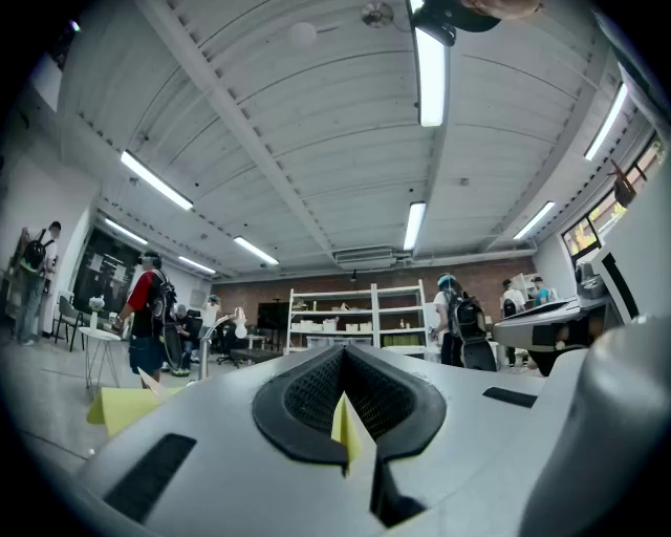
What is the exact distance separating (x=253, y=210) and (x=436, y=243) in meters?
3.871

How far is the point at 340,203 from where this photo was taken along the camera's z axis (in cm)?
236.2

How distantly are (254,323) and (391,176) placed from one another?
5.107m

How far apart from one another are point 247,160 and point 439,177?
2320 millimetres

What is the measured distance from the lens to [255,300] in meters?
4.703

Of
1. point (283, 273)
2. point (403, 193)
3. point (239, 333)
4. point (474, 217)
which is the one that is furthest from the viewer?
point (283, 273)

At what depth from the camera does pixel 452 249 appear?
141.61 inches

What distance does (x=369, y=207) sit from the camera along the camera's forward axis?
7.979ft

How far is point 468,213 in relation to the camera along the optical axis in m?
2.388

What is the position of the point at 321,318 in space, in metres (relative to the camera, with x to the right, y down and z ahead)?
(-0.462, 1.247, 3.792)

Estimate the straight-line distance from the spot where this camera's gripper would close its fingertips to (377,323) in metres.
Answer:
3.203

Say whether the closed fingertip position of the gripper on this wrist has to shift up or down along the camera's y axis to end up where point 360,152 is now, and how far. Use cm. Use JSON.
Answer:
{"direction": "up", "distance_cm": 136.6}

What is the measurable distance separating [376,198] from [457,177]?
1.218 m

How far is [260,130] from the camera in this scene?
4.105 ft

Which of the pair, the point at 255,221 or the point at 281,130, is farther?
the point at 255,221

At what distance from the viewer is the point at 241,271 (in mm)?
5008

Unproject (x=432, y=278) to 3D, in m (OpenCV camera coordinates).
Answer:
(2.311, 0.269, 3.657)

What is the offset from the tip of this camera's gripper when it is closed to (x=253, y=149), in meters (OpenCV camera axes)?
(-0.904, -1.276, 1.186)

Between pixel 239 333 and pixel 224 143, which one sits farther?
pixel 224 143

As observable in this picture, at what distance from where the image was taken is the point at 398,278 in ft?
12.728

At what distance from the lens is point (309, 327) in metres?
3.384

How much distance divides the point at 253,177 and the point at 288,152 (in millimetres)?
649

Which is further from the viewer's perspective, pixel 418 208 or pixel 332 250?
pixel 332 250

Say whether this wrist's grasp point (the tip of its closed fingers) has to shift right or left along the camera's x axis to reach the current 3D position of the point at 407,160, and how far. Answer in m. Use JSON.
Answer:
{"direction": "right", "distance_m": 0.806}

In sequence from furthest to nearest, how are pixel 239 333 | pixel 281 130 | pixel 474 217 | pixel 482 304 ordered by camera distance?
1. pixel 482 304
2. pixel 474 217
3. pixel 281 130
4. pixel 239 333

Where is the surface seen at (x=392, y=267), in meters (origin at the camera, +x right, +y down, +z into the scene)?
(1.358, 0.006, 3.998)

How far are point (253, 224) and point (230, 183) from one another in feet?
3.327
